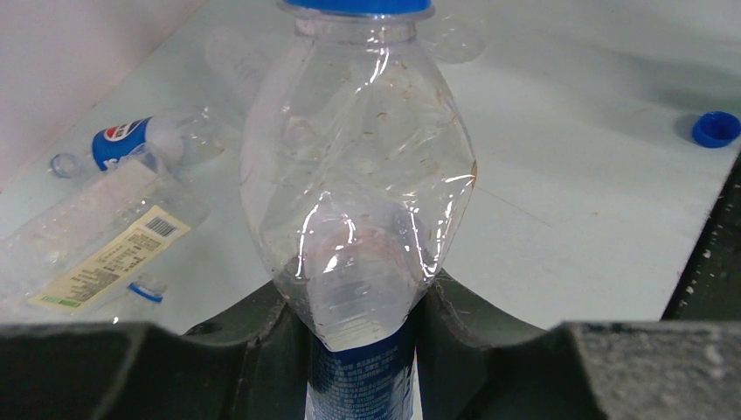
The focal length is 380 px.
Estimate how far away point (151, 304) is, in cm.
33.8
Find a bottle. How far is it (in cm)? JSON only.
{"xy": [181, 129], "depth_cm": 42.0}
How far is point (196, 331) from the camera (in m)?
0.07
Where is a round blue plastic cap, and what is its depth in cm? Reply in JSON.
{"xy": [716, 130], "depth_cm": 31.8}
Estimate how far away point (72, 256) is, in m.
0.34
